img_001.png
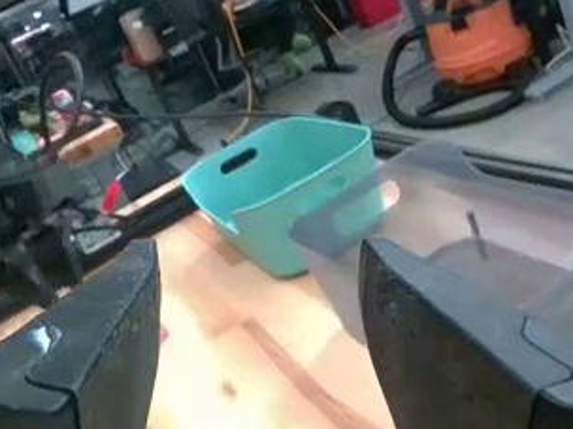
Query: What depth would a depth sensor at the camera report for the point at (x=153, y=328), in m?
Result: Roughly 0.09 m.
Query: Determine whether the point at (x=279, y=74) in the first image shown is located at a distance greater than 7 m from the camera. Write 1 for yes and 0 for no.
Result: 0
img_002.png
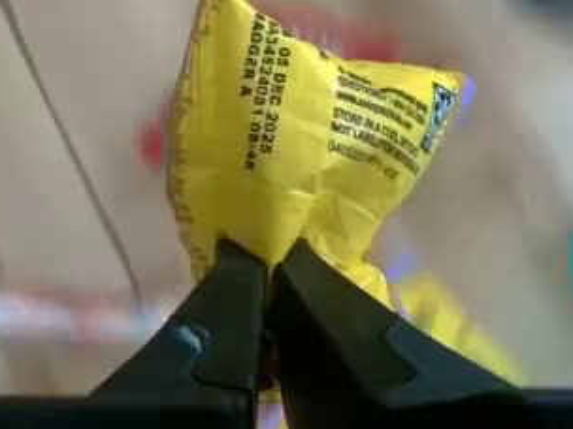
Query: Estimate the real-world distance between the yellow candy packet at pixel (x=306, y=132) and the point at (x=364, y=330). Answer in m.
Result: Roughly 0.04 m.
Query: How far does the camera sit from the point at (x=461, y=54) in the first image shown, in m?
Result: Roughly 2.99 m.
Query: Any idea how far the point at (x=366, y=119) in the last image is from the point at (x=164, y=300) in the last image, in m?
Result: Roughly 0.11 m.
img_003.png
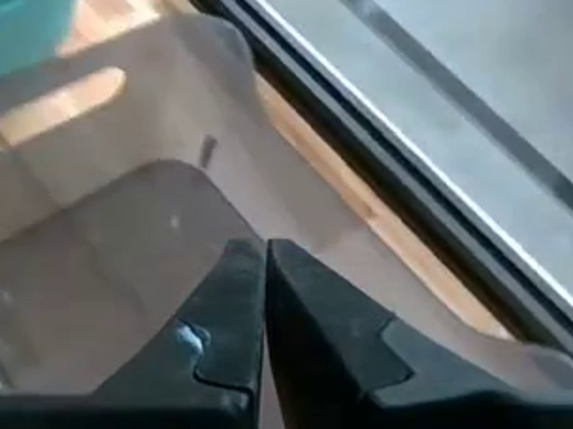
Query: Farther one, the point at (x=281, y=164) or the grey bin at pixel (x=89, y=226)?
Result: The point at (x=281, y=164).
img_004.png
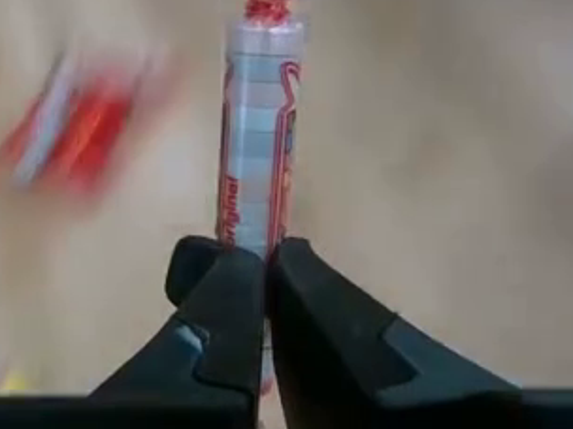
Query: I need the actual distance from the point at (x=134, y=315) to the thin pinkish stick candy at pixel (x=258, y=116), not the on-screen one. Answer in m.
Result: Roughly 0.19 m.
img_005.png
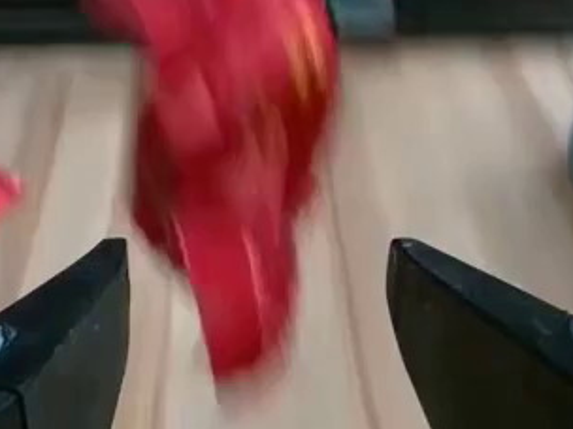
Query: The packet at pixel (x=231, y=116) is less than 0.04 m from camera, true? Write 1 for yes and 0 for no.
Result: 0
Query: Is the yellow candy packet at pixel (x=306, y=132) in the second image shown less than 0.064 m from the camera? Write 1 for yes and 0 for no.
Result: 0
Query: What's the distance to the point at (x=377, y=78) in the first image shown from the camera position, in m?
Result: Roughly 3.66 m.
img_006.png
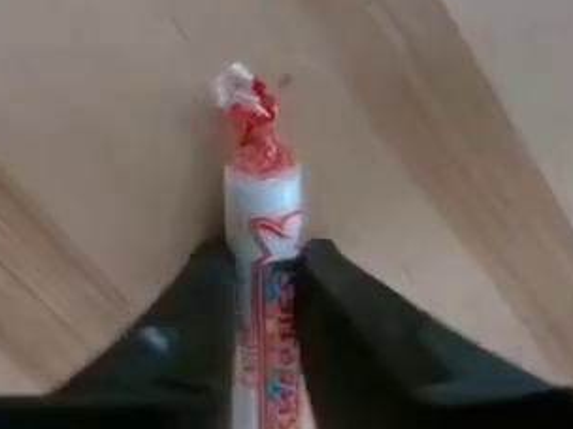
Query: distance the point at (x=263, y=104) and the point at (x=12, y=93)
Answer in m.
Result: Roughly 0.04 m.
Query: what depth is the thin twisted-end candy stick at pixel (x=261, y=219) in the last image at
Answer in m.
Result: Roughly 0.09 m.
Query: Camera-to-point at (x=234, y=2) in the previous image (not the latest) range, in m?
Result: Roughly 0.09 m.
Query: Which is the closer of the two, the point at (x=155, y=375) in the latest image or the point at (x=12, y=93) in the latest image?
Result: The point at (x=155, y=375) in the latest image.
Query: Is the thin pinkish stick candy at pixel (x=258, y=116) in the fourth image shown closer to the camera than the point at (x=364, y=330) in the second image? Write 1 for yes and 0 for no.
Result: 0
